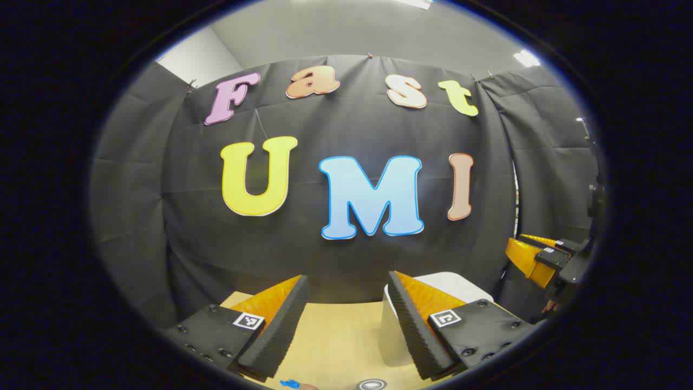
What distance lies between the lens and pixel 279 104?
55.8 cm

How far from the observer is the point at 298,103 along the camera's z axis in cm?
56.0

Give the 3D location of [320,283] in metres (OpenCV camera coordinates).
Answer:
(-0.099, 0.366, 0.584)

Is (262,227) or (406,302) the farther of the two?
(262,227)

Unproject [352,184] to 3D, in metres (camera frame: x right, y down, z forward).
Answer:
(0.018, -0.054, 0.567)

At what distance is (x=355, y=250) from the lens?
58.3 cm

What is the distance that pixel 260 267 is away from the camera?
0.571 m

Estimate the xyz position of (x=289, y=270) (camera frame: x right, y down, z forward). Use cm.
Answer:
(-21.3, 30.3, 57.5)

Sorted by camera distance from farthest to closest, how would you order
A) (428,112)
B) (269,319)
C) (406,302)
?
(428,112) → (406,302) → (269,319)

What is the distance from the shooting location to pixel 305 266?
22.76 inches

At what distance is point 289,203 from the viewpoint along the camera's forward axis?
22.56 inches

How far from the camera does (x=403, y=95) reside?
0.552 meters

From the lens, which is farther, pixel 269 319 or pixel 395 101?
pixel 395 101

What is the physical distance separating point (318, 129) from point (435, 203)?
50.6 centimetres

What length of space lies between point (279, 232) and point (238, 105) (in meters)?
0.651

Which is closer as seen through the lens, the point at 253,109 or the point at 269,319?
the point at 269,319

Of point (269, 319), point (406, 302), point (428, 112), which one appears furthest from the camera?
point (428, 112)

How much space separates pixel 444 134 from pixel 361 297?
2.586ft

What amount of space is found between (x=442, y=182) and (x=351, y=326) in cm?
68.1

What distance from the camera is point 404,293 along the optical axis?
0.098 meters

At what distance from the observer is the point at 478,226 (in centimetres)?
53.9

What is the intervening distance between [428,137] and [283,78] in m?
0.684

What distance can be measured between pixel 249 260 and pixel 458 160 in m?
0.903
